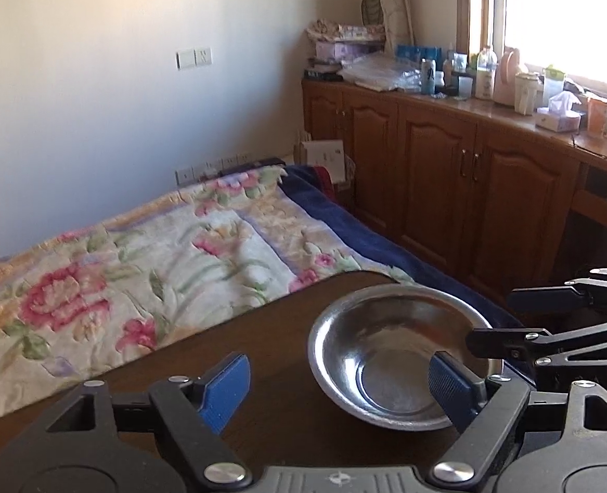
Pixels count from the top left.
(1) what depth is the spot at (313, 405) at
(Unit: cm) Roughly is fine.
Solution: 26 cm.
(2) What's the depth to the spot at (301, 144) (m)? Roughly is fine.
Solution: 1.98 m.
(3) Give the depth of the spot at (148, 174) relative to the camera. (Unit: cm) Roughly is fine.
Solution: 183 cm.
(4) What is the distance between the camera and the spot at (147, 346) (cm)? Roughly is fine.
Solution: 69 cm.
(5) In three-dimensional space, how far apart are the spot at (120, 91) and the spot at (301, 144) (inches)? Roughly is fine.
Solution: 38 in.
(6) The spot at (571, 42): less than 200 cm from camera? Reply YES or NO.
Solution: YES.
